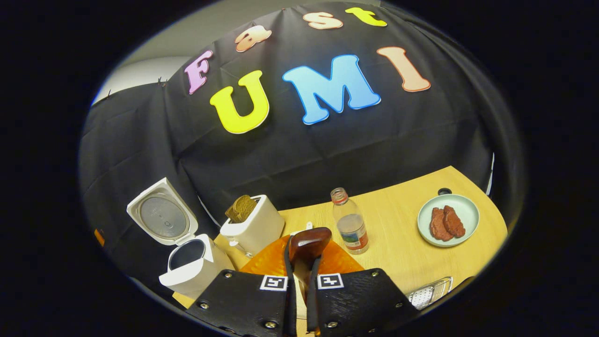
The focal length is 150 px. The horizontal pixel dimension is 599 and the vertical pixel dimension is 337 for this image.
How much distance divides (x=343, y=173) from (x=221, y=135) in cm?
63.6

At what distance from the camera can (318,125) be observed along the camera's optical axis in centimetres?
59.3

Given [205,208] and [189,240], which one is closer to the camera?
[189,240]

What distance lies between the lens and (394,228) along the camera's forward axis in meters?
0.34

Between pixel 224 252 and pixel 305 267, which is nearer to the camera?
pixel 305 267

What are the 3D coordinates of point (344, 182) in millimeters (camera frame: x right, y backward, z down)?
(197, -664, 57)

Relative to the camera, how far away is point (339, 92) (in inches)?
20.54

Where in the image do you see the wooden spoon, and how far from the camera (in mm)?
[309, 243], 87 mm

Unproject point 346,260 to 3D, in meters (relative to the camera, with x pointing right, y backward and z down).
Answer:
(0.033, -0.088, 0.072)

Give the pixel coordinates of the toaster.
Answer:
(252, 226)

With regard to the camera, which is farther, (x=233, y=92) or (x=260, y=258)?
(x=233, y=92)

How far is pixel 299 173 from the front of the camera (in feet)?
2.27

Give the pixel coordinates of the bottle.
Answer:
(350, 226)

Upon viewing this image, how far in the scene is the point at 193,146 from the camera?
0.71 meters

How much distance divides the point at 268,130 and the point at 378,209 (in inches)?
22.52

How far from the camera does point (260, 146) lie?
0.68 meters

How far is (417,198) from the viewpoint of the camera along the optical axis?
0.38 m

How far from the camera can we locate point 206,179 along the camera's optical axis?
770 millimetres

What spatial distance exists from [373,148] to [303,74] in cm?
46.3

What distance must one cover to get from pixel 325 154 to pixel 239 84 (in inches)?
22.33
